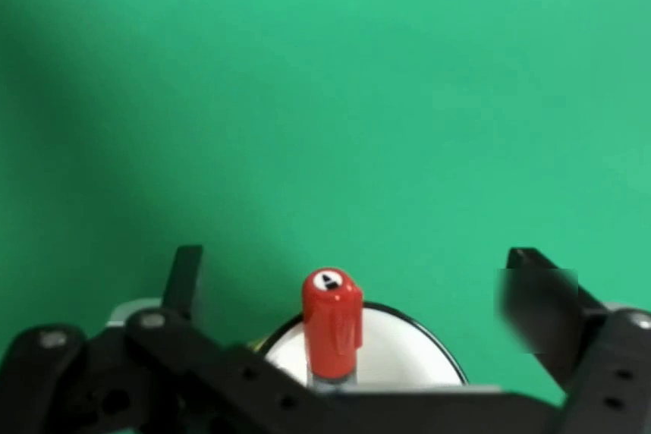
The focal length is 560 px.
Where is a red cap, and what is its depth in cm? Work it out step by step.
Pixel: (329, 292)
Edges: (303, 323), (361, 323)
Span in pixels = 361 − 303 = 58 px
True span ≈ 1.8 cm
Depth = focal length × true span / span in pixels = 560 × 1.8 / 58 = 17.4 cm
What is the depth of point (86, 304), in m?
0.247
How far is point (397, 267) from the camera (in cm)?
30.9
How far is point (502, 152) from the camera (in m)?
0.366
